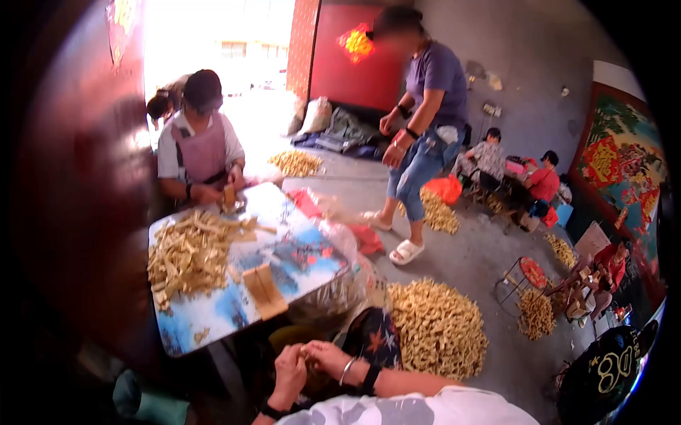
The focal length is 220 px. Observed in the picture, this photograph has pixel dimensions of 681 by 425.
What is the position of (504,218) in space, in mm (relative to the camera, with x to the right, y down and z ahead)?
(1591, -126, 1679)

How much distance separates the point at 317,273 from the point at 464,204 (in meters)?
1.769

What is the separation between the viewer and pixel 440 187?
1837mm

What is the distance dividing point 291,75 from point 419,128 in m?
2.432

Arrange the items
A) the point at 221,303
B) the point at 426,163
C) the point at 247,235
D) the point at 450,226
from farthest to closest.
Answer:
the point at 450,226 → the point at 426,163 → the point at 247,235 → the point at 221,303

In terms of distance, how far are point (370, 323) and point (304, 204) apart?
81.2 cm

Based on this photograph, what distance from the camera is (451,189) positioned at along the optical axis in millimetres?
1740

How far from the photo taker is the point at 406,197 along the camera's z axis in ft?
3.356

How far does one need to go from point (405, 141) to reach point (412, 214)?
1.291ft

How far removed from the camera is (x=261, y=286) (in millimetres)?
509

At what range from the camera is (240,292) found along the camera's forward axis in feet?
1.698

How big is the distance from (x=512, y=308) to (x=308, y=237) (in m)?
1.349

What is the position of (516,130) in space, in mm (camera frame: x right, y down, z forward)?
(2528, -1455, 2102)

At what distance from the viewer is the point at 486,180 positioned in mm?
1639

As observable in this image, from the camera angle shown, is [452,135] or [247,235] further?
[452,135]

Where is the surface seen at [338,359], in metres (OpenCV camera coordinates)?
(-0.002, 0.263, 0.395)

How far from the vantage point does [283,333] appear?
2.284ft

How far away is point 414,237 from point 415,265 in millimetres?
217

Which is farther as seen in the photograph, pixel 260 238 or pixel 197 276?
pixel 260 238

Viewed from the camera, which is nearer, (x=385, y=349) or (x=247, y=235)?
(x=385, y=349)

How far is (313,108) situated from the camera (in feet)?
7.715

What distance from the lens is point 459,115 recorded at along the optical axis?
79.8cm

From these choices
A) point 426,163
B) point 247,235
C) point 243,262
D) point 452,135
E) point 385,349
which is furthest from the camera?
point 426,163
